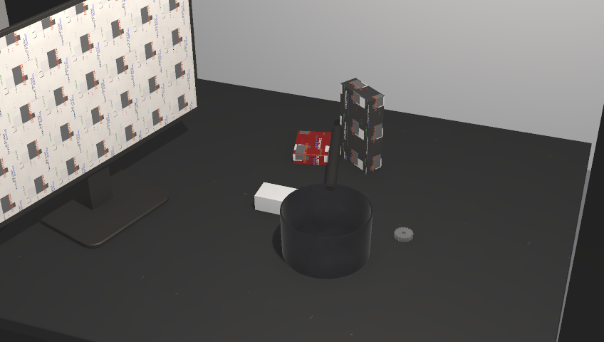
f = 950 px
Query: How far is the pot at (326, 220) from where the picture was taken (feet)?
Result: 6.1 feet.
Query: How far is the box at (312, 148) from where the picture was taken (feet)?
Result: 6.7 feet.
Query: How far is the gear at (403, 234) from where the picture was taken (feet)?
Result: 6.0 feet.
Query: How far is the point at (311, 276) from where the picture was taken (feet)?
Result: 5.7 feet.
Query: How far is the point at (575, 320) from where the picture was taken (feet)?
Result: 9.0 feet.
